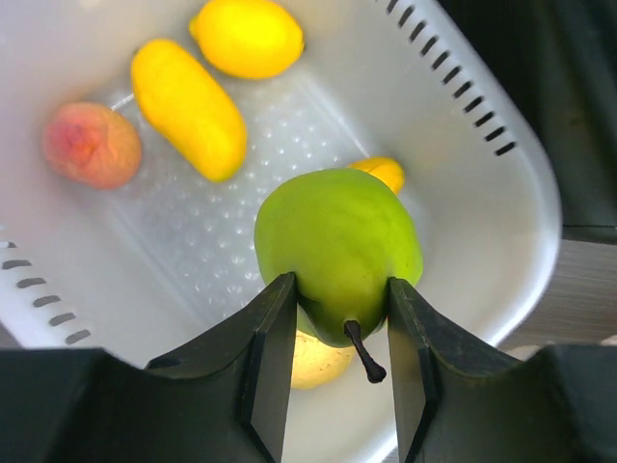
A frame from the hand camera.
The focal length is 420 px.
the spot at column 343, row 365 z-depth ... 31.3 cm.
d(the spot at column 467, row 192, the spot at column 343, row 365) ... 16.2 cm.
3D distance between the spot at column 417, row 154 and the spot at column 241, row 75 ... 16.2 cm.
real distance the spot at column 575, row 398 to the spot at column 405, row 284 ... 10.0 cm.
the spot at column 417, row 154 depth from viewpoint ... 34.6 cm.
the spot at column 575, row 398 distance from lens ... 3.1 cm.
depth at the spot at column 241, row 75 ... 35.3 cm.
